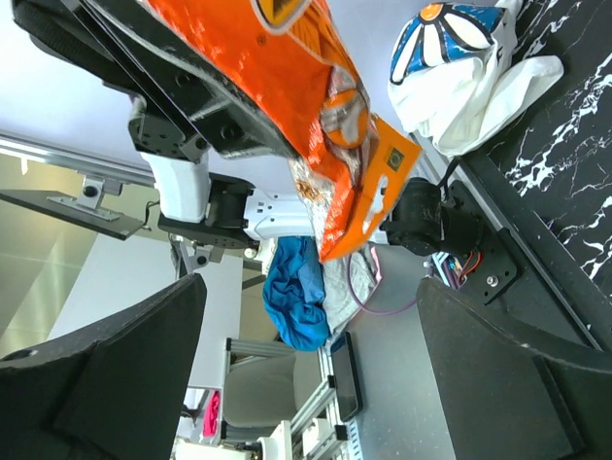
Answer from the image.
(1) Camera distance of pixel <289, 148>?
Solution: roughly 0.123 m
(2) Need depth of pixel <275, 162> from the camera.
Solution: roughly 0.799 m
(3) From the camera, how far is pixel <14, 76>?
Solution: roughly 0.640 m
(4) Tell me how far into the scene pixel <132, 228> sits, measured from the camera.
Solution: roughly 0.746 m
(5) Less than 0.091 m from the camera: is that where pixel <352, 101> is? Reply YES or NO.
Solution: NO
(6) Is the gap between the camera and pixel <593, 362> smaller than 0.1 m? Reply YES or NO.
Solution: YES
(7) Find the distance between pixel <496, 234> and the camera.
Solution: roughly 0.492 m
